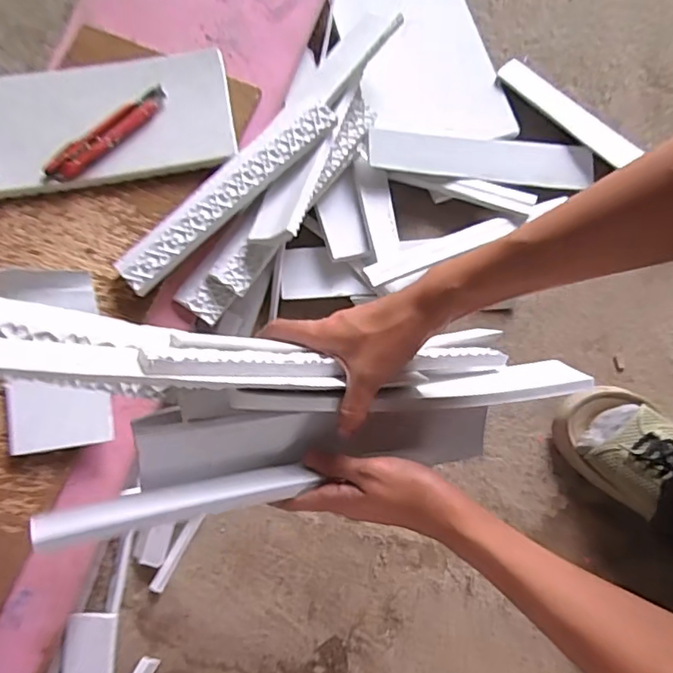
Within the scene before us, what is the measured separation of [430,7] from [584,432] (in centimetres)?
54.6

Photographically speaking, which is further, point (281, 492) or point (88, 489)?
point (88, 489)

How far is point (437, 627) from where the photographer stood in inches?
22.75

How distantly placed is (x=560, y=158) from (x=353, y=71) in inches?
10.48

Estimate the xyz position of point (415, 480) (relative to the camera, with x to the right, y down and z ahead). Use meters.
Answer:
(0.049, 0.091, 0.356)

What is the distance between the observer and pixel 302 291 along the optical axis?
2.189 ft

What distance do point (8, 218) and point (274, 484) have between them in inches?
17.78

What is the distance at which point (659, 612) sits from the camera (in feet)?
0.947

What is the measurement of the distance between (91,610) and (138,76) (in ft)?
1.866

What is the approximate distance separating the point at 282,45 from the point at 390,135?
16.7 centimetres

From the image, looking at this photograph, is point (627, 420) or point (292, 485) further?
point (627, 420)

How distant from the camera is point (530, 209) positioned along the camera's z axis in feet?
2.251

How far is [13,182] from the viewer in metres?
0.616

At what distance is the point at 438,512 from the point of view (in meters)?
0.344

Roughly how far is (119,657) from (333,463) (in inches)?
14.26

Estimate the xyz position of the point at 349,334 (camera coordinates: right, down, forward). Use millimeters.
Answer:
(8, 1, 380)

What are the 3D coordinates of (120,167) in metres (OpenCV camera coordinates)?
(-0.230, -0.176, 0.626)

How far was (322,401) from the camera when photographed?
0.375 meters

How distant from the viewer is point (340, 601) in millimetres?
577

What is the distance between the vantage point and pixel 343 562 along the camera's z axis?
58.5 centimetres

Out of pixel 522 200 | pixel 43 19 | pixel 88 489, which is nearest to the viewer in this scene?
pixel 88 489

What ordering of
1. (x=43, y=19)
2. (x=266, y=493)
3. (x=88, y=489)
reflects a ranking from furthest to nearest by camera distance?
(x=43, y=19) → (x=88, y=489) → (x=266, y=493)
